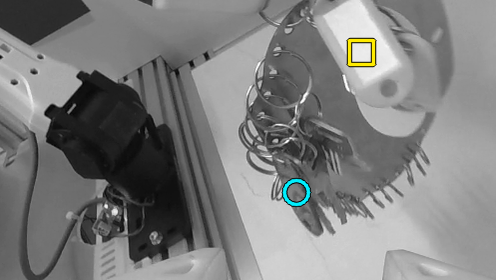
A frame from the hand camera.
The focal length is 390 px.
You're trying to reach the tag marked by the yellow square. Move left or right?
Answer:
Right
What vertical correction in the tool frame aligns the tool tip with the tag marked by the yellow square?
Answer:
0.034 m up
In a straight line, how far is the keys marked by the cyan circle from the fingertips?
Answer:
Approximately 0.074 m
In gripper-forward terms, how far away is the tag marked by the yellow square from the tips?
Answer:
Approximately 0.065 m
